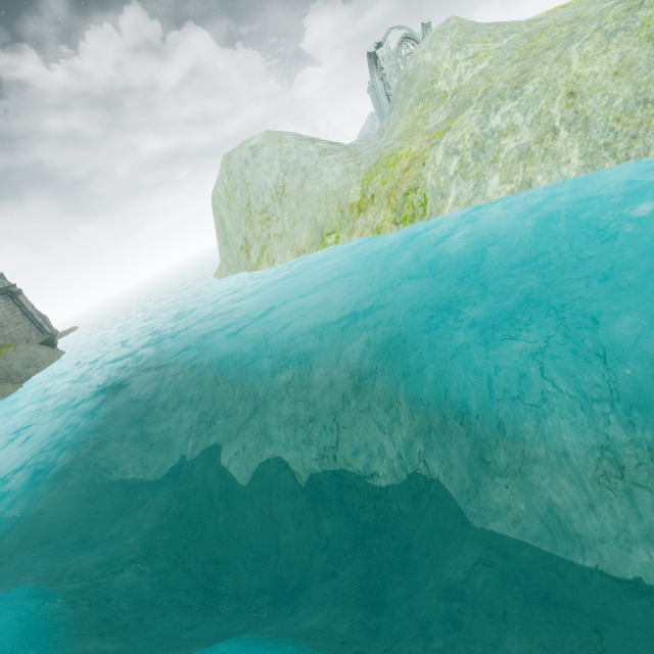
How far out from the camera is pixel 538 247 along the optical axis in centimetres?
1016

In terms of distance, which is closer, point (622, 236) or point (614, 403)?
point (614, 403)

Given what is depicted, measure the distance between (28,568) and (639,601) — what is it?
803 inches

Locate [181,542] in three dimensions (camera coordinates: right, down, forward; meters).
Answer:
(-6.40, 9.46, 14.38)

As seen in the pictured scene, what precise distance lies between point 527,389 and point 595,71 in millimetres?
10083

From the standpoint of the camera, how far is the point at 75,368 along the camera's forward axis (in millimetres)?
29828

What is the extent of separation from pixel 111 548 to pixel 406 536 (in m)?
13.0

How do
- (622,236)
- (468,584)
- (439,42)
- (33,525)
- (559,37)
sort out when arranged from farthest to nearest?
(439,42)
(33,525)
(559,37)
(622,236)
(468,584)

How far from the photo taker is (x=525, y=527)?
787 cm

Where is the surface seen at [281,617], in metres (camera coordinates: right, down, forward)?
(-1.54, 9.84, 11.06)

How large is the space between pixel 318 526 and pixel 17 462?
17.5m

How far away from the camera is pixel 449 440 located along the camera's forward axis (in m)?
9.87

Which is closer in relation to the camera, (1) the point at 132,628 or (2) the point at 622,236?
(2) the point at 622,236

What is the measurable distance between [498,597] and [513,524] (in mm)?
1638

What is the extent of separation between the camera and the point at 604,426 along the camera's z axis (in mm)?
7117

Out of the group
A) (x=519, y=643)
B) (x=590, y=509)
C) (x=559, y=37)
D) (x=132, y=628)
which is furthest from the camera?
(x=559, y=37)

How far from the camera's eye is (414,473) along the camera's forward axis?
1115cm

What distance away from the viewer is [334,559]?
1138 centimetres

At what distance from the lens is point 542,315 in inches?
337

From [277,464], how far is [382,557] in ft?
17.5

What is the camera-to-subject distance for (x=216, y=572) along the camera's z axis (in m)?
13.7

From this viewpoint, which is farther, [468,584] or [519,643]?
[468,584]

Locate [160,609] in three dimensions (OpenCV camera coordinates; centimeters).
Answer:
(-585, 995, 1152)
